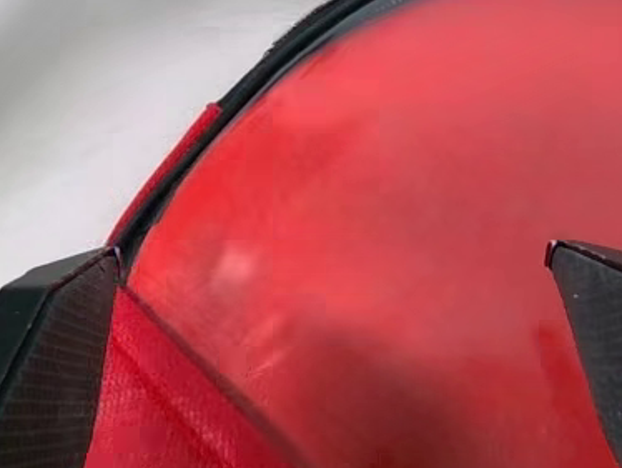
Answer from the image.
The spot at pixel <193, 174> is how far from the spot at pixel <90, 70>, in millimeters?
Approximately 108 mm
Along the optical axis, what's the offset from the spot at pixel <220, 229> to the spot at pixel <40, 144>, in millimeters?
Approximately 76 mm
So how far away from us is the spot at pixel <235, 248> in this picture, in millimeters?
Approximately 163 mm
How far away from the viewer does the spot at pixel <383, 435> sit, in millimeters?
Approximately 130 mm
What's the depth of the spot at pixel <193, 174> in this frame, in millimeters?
Approximately 183 mm
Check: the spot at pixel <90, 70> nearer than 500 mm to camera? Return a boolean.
True
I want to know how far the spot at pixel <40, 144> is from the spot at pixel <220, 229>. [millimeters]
Approximately 115 mm
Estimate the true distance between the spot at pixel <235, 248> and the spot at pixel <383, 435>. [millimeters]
Approximately 59 mm
